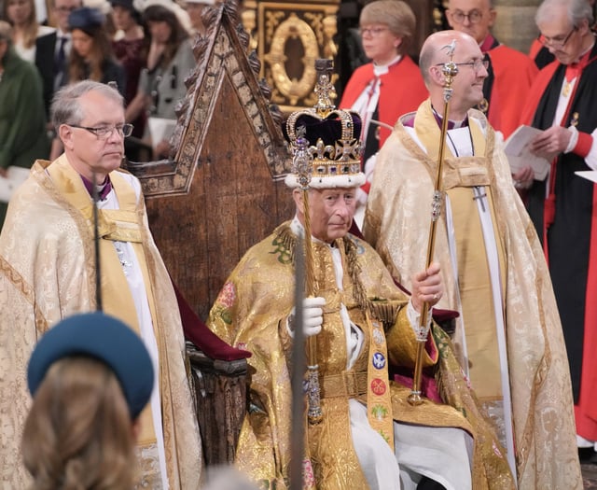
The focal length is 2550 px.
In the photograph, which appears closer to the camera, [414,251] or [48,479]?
[48,479]

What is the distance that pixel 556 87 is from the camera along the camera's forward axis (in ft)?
44.0

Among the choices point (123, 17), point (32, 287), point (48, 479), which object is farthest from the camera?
point (123, 17)

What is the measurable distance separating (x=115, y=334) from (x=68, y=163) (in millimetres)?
4151

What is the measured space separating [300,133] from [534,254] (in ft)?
6.29

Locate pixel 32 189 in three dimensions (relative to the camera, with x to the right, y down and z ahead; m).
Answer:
(-0.87, -0.18, 8.33)

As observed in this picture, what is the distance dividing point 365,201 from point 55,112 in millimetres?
5333

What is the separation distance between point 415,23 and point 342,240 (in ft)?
22.8

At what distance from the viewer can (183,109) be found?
32.6 feet

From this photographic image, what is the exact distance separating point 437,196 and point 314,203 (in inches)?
25.6

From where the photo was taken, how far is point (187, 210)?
992 centimetres

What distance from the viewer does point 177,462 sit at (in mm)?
8796

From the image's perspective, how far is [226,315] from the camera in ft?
30.1

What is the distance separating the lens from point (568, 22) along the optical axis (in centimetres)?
1298

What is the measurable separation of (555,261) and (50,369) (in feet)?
30.5

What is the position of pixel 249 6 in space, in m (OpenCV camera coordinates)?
(-0.33, -1.61, 17.22)

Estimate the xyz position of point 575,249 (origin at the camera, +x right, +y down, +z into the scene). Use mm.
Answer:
(1441, 24, 13273)

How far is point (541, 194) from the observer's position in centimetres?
1324

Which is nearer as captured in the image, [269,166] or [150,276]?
[150,276]

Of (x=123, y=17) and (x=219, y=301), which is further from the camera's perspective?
(x=123, y=17)

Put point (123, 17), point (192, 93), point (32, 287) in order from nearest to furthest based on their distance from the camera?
point (32, 287) < point (192, 93) < point (123, 17)

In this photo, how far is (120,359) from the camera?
435 centimetres

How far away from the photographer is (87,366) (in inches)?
170
